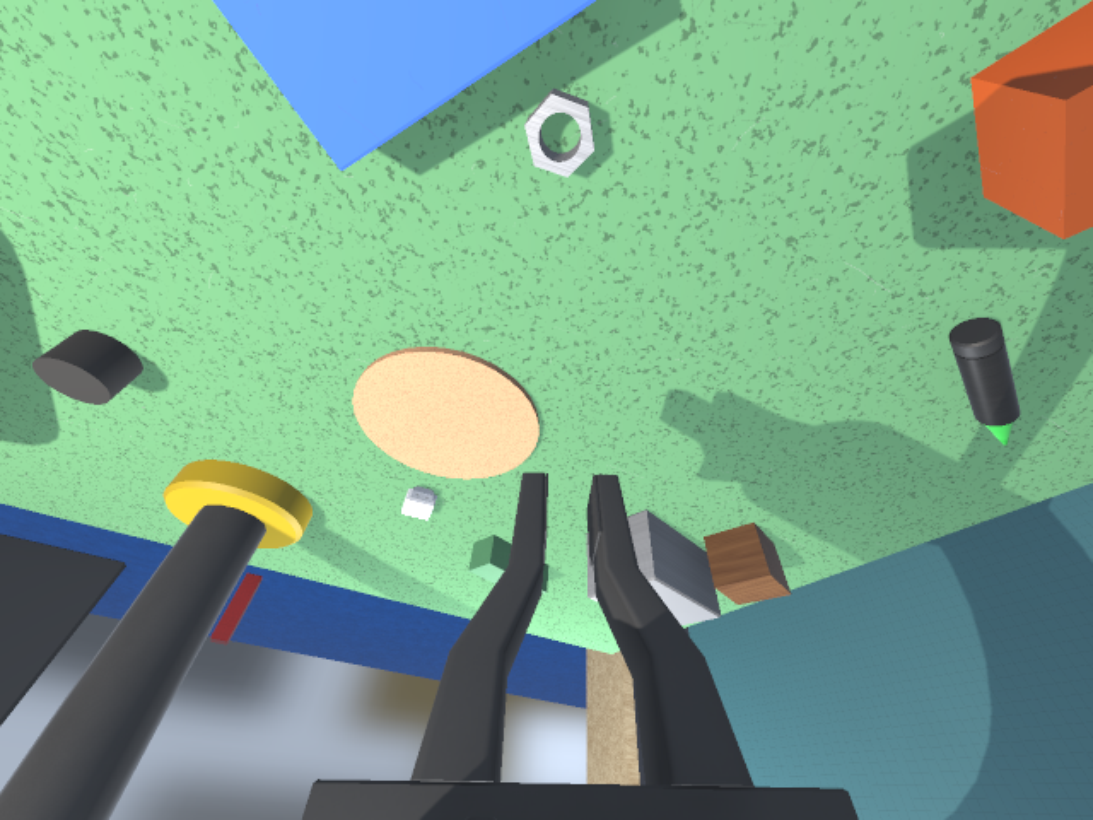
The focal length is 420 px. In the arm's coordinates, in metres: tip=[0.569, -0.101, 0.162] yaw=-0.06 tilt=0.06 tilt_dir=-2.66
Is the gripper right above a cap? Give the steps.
Cap: pixel (89, 366)
Where the gripper would land: (572, 333)
Offset right in the picture ≈ -0.225 m
Offset up in the picture ≈ -0.025 m
Picture right, in the arm's axes = (cos(yaw), sin(yaw)) = (cos(-0.06), sin(-0.06)) = (0.998, -0.060)
Picture up, in the arm's axes = (-sin(yaw), cos(yaw)) = (0.060, 0.998)
Move = offset right × picture right + offset up × picture up = -0.225 × (0.998, -0.060) + (-0.025) × (0.060, 0.998) = (-0.226, -0.011) m
Goal = tip + move = (0.569, -0.101) + (-0.226, -0.011) = (0.343, -0.112) m
Distance to move = √((-0.226)² + (-0.011)²) = 0.226 m
Lined up (within 0.02 m)? 0.226 ≥ 0.02, so no
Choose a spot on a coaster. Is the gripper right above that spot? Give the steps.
Coaster: pixel (446, 412)
Where the gripper would land: (572, 333)
Offset right in the picture ≈ -0.064 m
Offset up in the picture ≈ -0.054 m
Picture right, in the arm's axes = (cos(yaw), sin(yaw)) = (cos(-0.06), sin(-0.06)) = (0.998, -0.060)
Picture up, in the arm's axes = (-sin(yaw), cos(yaw)) = (0.060, 0.998)
Move = offset right × picture right + offset up × picture up = -0.064 × (0.998, -0.060) + (-0.054) × (0.060, 0.998) = (-0.067, -0.050) m
Goal = tip + move = (0.569, -0.101) + (-0.067, -0.050) = (0.502, -0.151) m
Distance to move = √((-0.067)² + (-0.050)²) = 0.084 m
Lined up (within 0.02 m)? 0.084 ≥ 0.02, so no
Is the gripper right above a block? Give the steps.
Block: pixel (670, 569)
Where the gripper would land: (572, 333)
Offset right in the picture ≈ 0.077 m
Offset up in the picture ≈ -0.154 m
Picture right, in the arm's axes = (cos(yaw), sin(yaw)) = (cos(-0.06), sin(-0.06)) = (0.998, -0.060)
Picture up, in the arm's axes = (-sin(yaw), cos(yaw)) = (0.060, 0.998)
Move = offset right × picture right + offset up × picture up = 0.077 × (0.998, -0.060) + (-0.154) × (0.060, 0.998) = (0.068, -0.158) m
Goal = tip + move = (0.569, -0.101) + (0.068, -0.158) = (0.637, -0.259) m
Distance to move = √(0.068² + (-0.158)²) = 0.172 m
Lined up (within 0.02 m)? 0.172 ≥ 0.02, so no
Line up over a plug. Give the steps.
Plug: pixel (419, 503)
Where the gripper would land: (572, 333)
Offset right in the picture ≈ -0.093 m
Offset up in the picture ≈ -0.140 m
Picture right, in the arm's axes = (cos(yaw), sin(yaw)) = (cos(-0.06), sin(-0.06)) = (0.998, -0.060)
Picture up, in the arm's axes = (-sin(yaw), cos(yaw)) = (0.060, 0.998)
Move = offset right × picture right + offset up × picture up = -0.093 × (0.998, -0.060) + (-0.140) × (0.060, 0.998) = (-0.101, -0.134) m
Goal = tip + move = (0.569, -0.101) + (-0.101, -0.134) = (0.468, -0.235) m
Distance to move = √((-0.101)² + (-0.134)²) = 0.168 m
Lined up already (within 0.02 m)? 0.168 ≥ 0.02, so no
